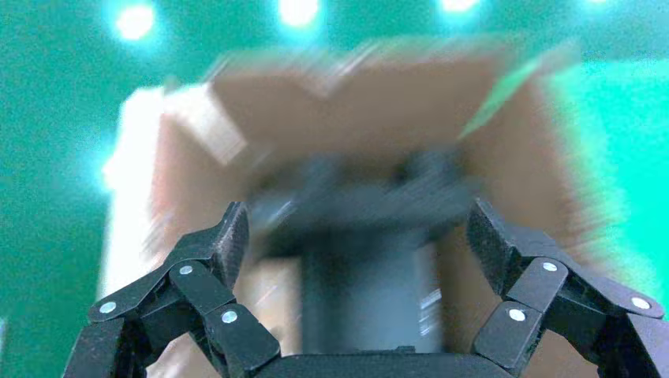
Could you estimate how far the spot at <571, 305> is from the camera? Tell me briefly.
About 9.8 cm from the camera.

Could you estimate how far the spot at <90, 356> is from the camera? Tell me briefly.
About 7.7 cm from the camera.

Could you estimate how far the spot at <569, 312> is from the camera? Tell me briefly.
About 9.9 cm from the camera.

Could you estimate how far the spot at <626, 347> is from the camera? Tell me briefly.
About 8.5 cm from the camera.

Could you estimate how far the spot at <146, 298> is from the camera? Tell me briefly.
About 9.7 cm from the camera.

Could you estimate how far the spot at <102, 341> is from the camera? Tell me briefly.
About 8.1 cm from the camera.

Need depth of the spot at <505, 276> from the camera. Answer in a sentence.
The spot at <505, 276> sits about 12.1 cm away.

